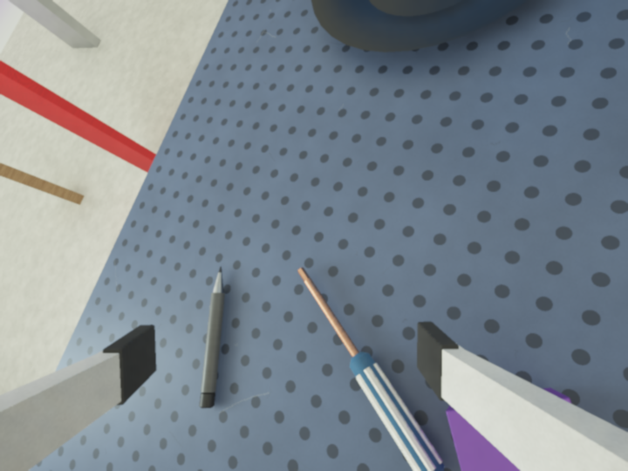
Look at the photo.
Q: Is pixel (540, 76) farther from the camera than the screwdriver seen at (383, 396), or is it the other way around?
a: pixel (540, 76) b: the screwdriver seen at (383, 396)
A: a
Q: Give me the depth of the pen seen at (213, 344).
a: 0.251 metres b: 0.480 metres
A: a
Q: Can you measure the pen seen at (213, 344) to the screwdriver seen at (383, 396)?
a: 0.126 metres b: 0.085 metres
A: a
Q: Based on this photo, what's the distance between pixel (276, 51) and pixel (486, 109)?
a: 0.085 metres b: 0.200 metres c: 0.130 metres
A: b
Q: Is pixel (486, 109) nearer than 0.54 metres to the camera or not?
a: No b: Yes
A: b
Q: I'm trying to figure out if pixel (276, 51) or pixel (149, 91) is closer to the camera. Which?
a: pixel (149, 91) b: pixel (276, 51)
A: b
